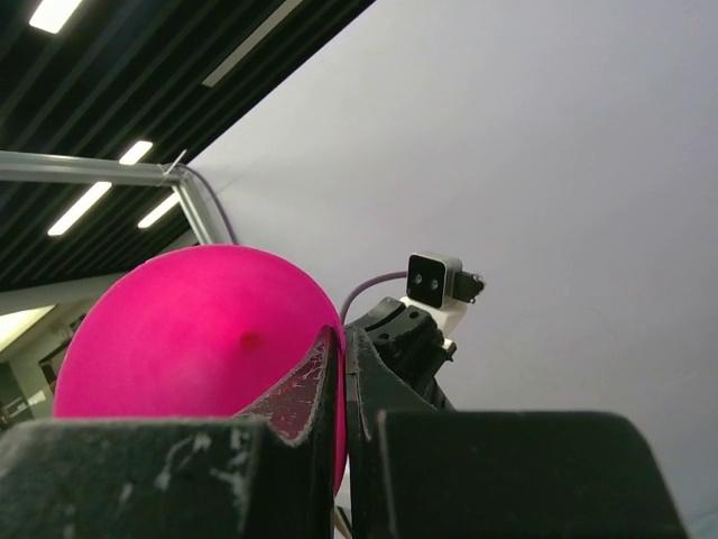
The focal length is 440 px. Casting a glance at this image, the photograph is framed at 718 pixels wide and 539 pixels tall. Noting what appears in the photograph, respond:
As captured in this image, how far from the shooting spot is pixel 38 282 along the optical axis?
12.657ft

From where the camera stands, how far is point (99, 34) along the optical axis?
1859 mm

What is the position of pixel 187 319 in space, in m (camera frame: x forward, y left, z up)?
(0.156, 0.061, -0.016)

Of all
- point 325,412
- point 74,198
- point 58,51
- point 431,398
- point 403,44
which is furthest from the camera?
point 74,198

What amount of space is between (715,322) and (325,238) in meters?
0.595

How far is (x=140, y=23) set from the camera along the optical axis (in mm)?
1907

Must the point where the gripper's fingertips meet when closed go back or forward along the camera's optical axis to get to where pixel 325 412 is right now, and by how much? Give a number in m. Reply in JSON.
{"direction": "back", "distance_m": 0.068}

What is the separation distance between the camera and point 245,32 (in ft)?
7.471

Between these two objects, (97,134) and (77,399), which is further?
(97,134)

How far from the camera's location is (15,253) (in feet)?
10.595

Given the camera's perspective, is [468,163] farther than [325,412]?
Yes

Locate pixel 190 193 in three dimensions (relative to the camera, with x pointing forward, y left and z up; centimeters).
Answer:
(89.7, 34.6, 16.3)

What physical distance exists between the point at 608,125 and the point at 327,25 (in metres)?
2.391

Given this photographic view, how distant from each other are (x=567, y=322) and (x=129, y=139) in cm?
272.4

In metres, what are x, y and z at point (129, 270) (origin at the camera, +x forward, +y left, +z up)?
(4.599, 2.414, 0.034)

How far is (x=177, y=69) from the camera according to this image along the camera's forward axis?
7.461 feet

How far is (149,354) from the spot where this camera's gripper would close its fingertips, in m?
0.069

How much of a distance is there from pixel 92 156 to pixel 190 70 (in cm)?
82.9

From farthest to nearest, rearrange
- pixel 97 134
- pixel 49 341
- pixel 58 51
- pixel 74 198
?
pixel 49 341 > pixel 74 198 > pixel 97 134 > pixel 58 51

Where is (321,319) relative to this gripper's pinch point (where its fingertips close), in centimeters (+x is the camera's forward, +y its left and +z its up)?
(0.6, 0.9, 0.4)

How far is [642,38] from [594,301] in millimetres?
353

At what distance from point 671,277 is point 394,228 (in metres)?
0.405

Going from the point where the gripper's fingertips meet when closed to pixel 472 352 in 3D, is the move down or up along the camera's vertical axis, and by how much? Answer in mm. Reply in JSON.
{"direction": "down", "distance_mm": 109}

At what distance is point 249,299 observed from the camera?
0.158m

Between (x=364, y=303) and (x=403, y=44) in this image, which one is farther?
(x=364, y=303)

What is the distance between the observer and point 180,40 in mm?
2083

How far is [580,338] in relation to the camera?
2.128 feet
